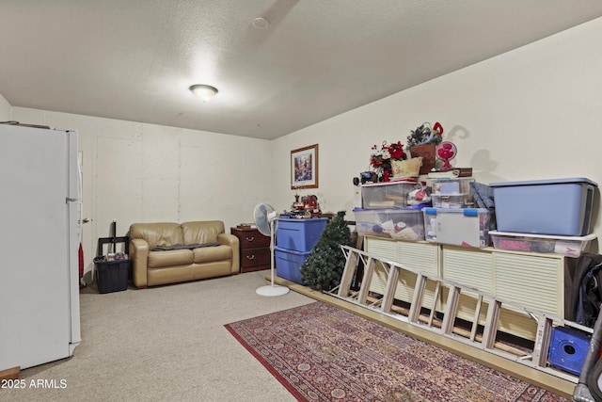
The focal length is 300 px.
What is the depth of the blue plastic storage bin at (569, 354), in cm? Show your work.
Opposite edges: (575, 328), (561, 370)
Actual size: about 28.3 cm
Size in pixels = sqrt((575 - 561)^2 + (370 - 328)^2) = 44 px
Depth = focal length * actual size / size in pixels = 300 * 28.3 / 44 = 193.0 cm
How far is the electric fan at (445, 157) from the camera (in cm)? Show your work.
Opposite edges: (446, 141), (446, 170)
Actual size: about 30.1 cm
Size in pixels = 170 - 141 = 29 px
Depth = focal length * actual size / size in pixels = 300 * 30.1 / 29 = 311.4 cm
